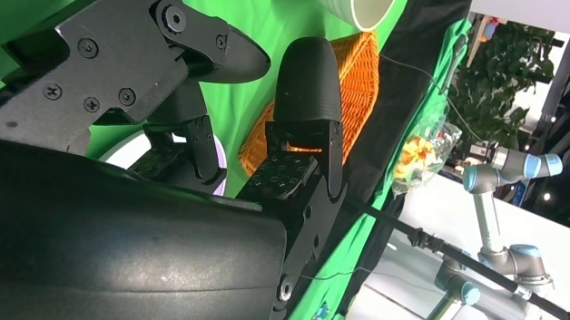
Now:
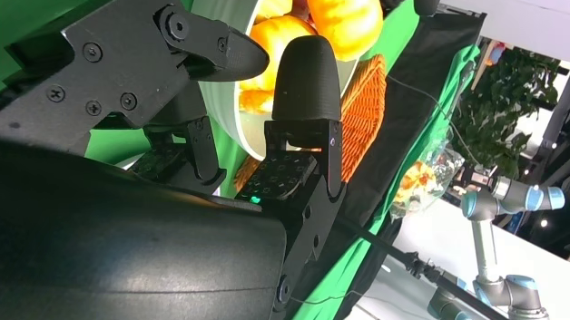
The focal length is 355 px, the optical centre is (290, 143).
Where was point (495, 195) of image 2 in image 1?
[494, 165]
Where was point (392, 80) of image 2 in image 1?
[385, 58]
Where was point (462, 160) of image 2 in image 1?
[459, 132]
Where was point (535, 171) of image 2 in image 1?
[536, 146]
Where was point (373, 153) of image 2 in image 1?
[371, 129]
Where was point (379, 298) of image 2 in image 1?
[387, 274]
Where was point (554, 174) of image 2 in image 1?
[554, 147]
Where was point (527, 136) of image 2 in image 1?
[525, 110]
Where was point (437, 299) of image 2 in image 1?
[444, 272]
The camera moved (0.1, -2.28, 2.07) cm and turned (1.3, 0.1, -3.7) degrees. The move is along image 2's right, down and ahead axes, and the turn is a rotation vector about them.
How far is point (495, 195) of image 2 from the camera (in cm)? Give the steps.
Same point in image 1: (494, 165)
Lens distortion: small
Corrected for the turn = (494, 165) rotated by (-1.3, -0.1, 3.7) degrees = (491, 186)
Parallax in y = 186 − 195 = -9 px, too small to triangulate
Estimated depth ≈ 108.9 cm
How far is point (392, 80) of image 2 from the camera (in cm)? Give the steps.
Same point in image 1: (385, 58)
Lens distortion: small
Corrected for the turn = (385, 58) rotated by (-1.3, -0.1, 3.7) degrees = (389, 73)
Parallax in y = 73 − 80 = -7 px, too small to triangulate
Estimated depth ≈ 107.0 cm
